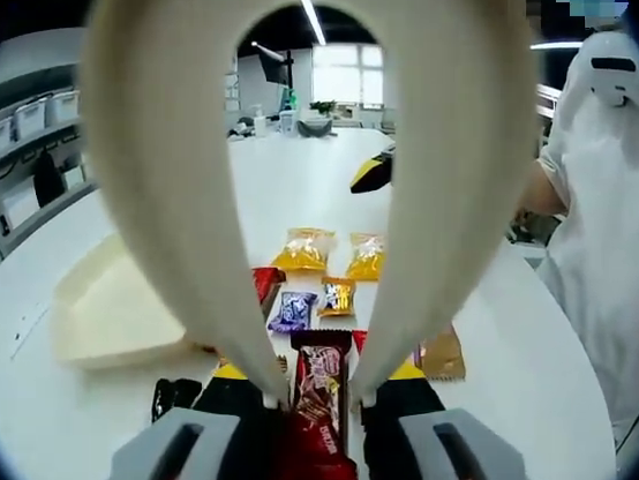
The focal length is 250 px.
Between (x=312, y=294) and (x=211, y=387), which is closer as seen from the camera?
(x=211, y=387)

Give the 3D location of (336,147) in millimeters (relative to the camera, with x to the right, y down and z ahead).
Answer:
(59, -330, 821)

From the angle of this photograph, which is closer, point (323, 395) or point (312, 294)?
point (323, 395)

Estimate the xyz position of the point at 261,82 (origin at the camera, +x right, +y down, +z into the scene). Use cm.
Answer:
(-104.3, -286.6, 366.6)

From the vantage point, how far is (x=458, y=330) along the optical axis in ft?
0.490

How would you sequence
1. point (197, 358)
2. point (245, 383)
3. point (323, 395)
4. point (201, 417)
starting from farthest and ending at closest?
1. point (197, 358)
2. point (323, 395)
3. point (245, 383)
4. point (201, 417)

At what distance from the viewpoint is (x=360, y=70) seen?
4085 mm

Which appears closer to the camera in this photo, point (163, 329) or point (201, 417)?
point (201, 417)

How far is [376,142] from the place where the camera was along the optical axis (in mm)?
966

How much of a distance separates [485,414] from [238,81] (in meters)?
4.907

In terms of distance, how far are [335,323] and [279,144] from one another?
2.863 feet

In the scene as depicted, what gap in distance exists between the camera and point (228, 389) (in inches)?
2.78

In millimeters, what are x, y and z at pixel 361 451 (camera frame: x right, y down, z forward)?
(21, 103, 84)

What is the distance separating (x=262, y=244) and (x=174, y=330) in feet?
0.440

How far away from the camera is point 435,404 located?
0.193 feet

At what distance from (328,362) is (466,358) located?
0.097m

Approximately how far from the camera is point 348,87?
4207mm

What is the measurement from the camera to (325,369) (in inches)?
4.38

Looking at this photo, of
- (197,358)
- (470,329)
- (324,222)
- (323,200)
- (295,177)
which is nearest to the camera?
(197,358)

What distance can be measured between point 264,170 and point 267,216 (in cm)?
26.6

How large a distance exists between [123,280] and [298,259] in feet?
0.605

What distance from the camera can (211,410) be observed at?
5.8cm

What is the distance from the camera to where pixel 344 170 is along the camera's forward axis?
52.1 cm
